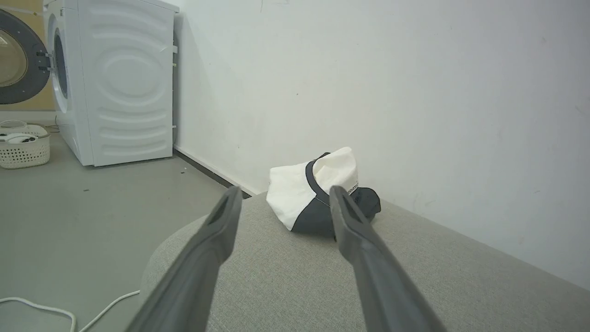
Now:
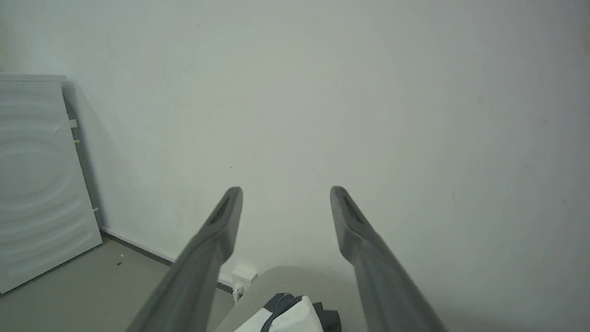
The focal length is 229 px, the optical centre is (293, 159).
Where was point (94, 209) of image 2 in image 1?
[173, 126]
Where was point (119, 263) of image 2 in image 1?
[182, 172]
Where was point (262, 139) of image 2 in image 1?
[330, 69]
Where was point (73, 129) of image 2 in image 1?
[174, 53]
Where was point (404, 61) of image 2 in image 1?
out of view
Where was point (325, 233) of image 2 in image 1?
[366, 160]
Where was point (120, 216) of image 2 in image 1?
[191, 134]
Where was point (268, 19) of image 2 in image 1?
out of view
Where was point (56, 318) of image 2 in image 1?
[131, 192]
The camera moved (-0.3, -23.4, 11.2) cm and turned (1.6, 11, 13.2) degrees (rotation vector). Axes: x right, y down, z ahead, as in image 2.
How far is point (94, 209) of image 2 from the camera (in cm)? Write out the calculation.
Match in image 1: (173, 126)
Lens distortion: too large to triangulate
Depth ≈ 120.4 cm
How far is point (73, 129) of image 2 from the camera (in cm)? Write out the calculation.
Match in image 1: (174, 53)
Lens distortion: too large to triangulate
Depth ≈ 105.1 cm
